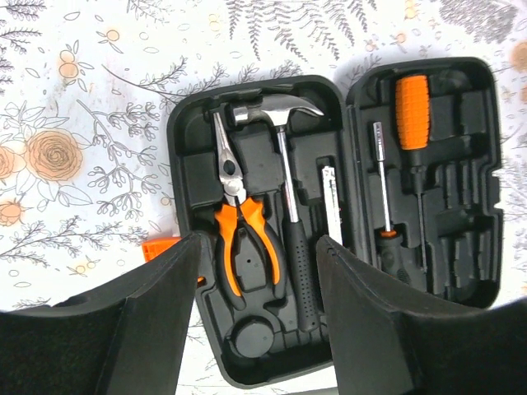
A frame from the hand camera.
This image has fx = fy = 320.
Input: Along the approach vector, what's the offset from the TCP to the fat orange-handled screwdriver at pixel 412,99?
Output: Roughly 159 mm
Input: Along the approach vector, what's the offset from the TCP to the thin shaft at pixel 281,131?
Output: Roughly 126 mm
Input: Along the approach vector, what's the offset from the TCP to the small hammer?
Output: Roughly 135 mm
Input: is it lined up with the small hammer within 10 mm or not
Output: No
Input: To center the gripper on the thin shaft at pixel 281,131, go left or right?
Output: Right
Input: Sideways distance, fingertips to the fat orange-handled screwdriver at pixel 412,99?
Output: Right 130 mm
